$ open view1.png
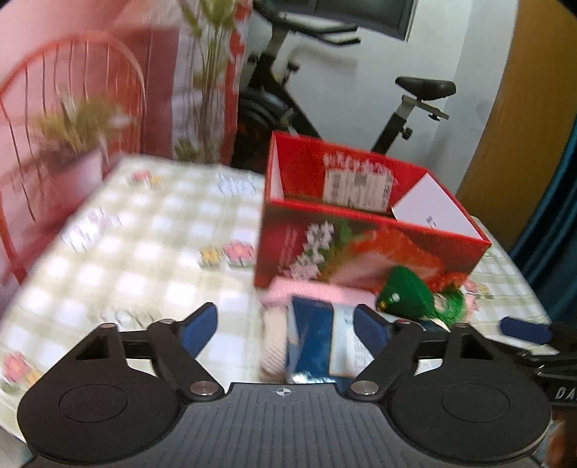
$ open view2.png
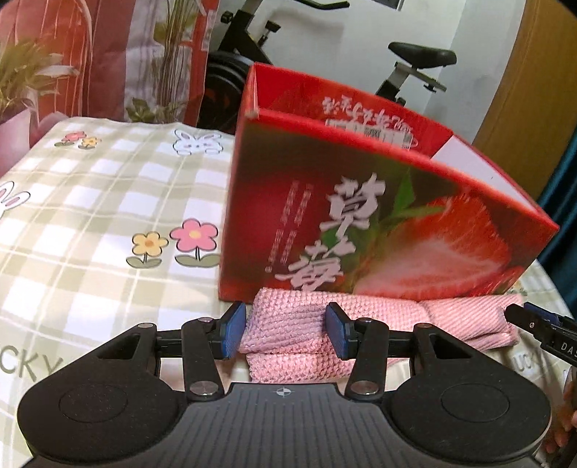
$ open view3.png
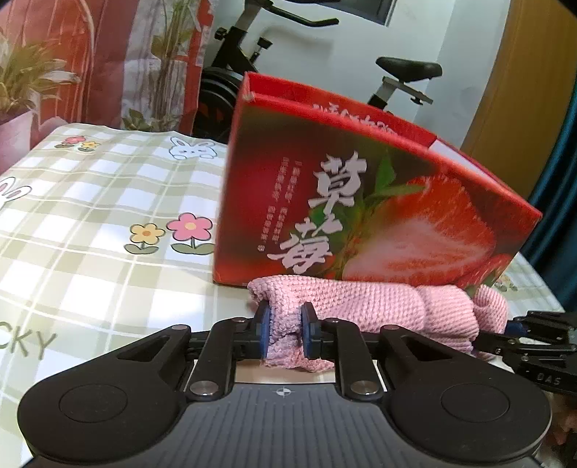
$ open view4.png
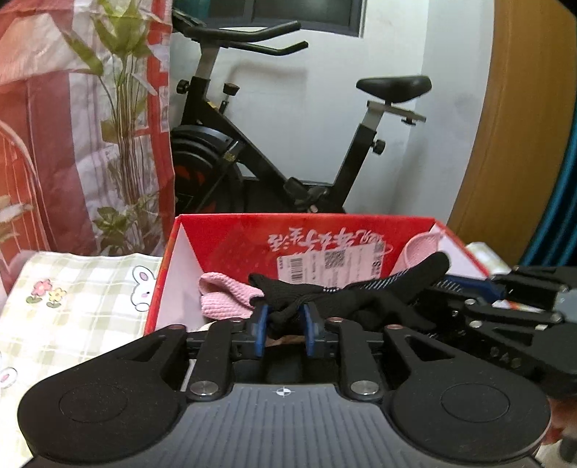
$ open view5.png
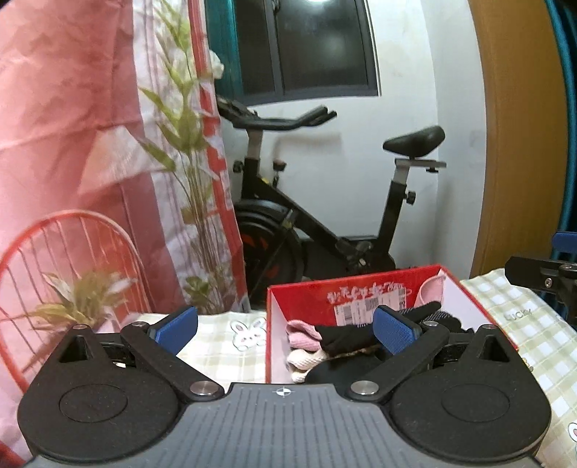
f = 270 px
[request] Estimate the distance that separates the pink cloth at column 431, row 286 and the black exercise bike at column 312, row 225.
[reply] 71.8 cm
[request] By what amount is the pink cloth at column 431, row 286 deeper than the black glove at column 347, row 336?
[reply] 10.9 cm
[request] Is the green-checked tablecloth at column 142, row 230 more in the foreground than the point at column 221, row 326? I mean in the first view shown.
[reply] No
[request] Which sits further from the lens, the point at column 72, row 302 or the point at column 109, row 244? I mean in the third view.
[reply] The point at column 109, row 244
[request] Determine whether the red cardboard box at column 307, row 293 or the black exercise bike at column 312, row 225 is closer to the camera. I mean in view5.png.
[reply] The red cardboard box
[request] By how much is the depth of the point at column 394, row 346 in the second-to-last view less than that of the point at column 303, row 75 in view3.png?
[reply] 101.5 cm
